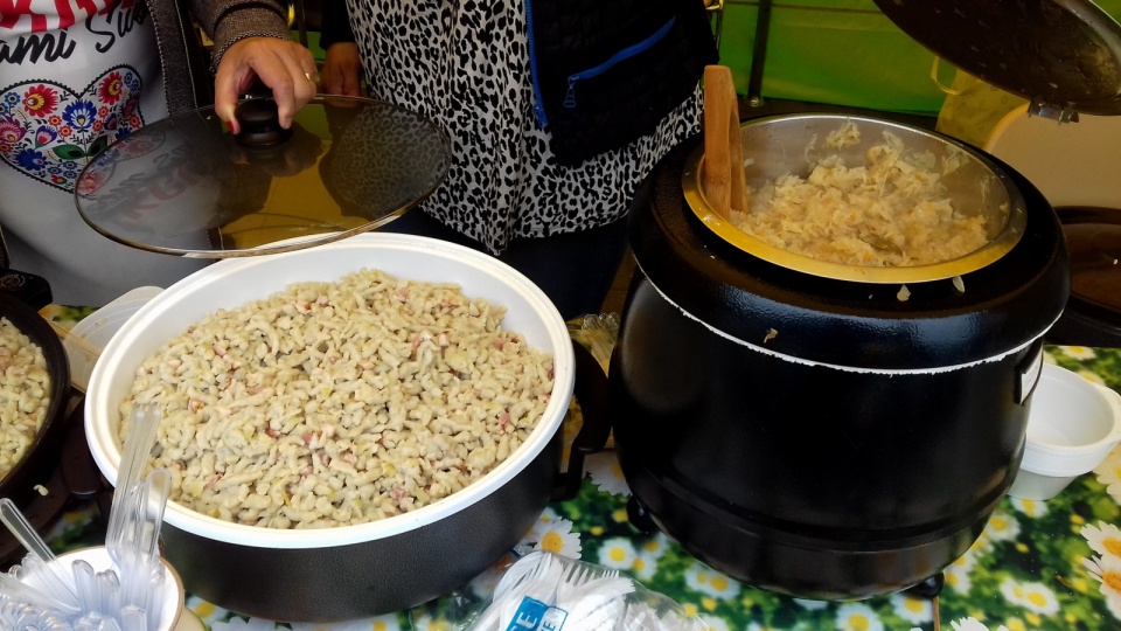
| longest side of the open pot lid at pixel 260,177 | 13.5 in |
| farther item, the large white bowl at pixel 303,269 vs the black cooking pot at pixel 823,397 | the large white bowl |
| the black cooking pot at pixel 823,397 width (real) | 13.7 in |
